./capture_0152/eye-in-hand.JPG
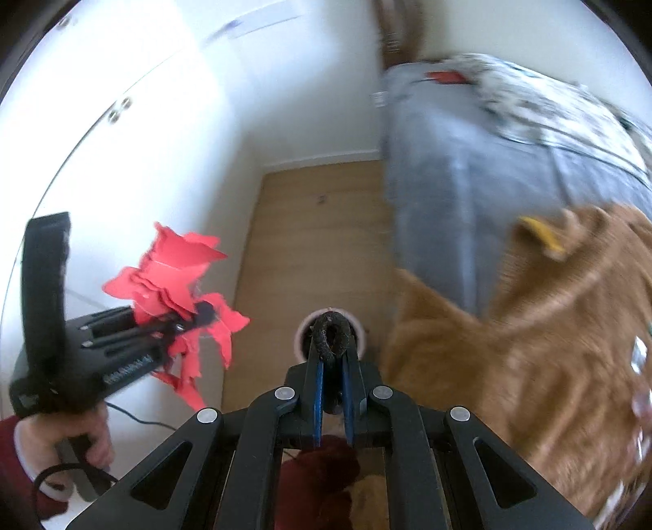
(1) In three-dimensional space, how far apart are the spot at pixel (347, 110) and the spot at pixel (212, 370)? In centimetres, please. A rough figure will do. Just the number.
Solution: 111
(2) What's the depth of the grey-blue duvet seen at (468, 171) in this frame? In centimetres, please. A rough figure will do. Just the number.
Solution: 31
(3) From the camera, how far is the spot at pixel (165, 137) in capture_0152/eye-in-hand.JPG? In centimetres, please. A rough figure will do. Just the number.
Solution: 54
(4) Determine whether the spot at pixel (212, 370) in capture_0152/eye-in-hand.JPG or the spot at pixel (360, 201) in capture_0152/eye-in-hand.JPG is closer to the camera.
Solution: spot at pixel (212, 370) in capture_0152/eye-in-hand.JPG
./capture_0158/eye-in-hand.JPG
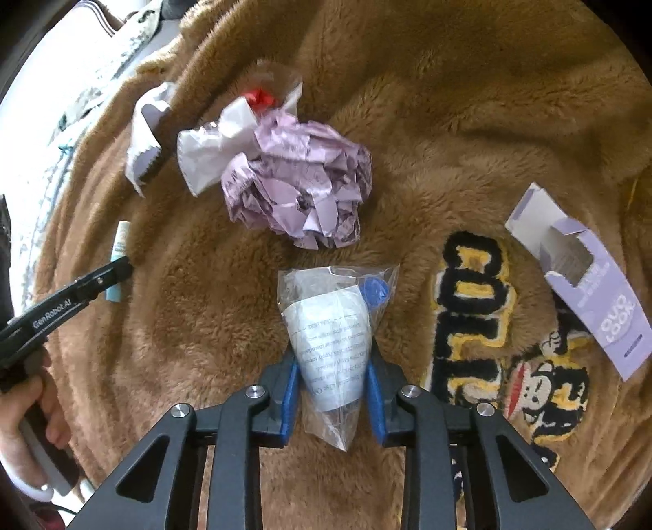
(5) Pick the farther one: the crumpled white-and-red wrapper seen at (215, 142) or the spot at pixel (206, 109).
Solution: spot at pixel (206, 109)
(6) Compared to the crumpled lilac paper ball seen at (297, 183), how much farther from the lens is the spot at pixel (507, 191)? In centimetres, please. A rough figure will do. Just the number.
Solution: 2
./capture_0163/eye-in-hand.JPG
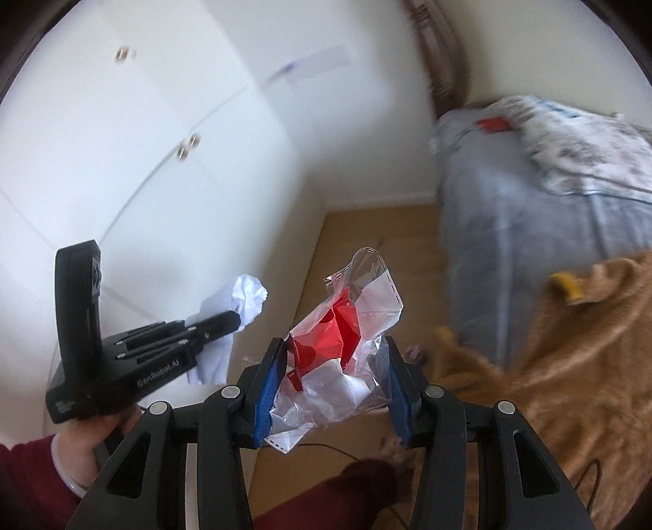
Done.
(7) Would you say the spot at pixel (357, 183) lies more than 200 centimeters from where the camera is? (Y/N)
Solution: N
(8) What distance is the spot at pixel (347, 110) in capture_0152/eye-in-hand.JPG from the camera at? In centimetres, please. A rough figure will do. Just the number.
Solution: 85
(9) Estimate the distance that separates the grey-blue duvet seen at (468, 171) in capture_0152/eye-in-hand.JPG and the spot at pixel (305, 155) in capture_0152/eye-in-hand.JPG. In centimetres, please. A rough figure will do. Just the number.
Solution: 95
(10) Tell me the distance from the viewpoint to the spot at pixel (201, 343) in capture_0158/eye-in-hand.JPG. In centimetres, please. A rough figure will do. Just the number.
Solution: 13
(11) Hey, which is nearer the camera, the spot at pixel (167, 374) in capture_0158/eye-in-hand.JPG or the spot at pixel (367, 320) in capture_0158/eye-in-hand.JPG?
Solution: spot at pixel (367, 320) in capture_0158/eye-in-hand.JPG
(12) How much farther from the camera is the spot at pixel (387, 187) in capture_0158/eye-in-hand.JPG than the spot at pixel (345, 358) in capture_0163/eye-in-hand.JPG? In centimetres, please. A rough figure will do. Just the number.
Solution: 2
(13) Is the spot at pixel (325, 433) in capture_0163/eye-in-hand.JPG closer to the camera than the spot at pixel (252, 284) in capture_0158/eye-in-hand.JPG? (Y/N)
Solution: N
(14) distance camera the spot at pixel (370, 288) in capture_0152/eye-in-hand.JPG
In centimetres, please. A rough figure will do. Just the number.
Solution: 85
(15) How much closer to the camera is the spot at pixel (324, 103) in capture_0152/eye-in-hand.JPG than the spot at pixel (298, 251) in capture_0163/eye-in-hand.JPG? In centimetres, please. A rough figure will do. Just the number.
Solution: 27
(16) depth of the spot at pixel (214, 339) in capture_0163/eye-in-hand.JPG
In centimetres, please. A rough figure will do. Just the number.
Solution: 18
